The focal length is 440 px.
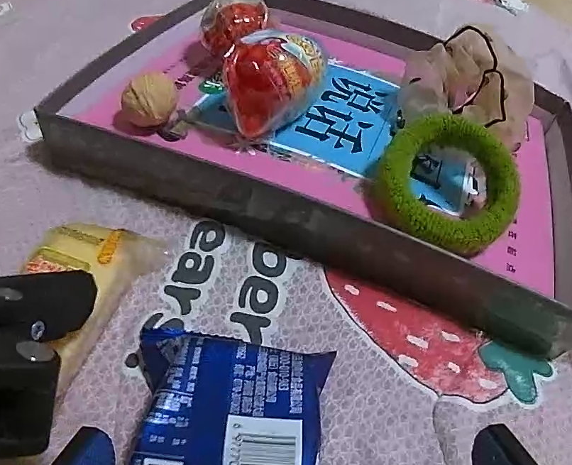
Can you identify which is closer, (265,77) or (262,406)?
(262,406)

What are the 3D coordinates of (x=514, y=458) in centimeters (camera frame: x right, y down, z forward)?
(5.4, 5.1, 8.2)

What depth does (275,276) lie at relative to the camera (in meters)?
0.188

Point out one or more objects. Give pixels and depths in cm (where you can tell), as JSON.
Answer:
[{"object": "yellow packet", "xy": [86, 262]}, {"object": "blue snack packet", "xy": [228, 433], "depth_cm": 11.3}]

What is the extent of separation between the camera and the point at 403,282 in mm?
184

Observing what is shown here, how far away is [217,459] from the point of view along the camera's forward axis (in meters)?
0.106

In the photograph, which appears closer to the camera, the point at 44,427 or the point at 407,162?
the point at 44,427

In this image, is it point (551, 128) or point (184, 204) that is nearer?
point (184, 204)

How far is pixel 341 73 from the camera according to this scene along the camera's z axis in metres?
0.305

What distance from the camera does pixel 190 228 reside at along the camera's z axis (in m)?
0.201

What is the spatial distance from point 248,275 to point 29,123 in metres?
0.179

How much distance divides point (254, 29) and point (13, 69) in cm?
19.0

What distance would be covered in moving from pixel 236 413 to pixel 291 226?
9.2 centimetres

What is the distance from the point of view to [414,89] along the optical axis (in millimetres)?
259

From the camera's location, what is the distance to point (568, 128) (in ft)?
0.913

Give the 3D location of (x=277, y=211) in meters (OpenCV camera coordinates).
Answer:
(-0.004, -0.009, 0.188)

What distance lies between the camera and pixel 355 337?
0.557ft
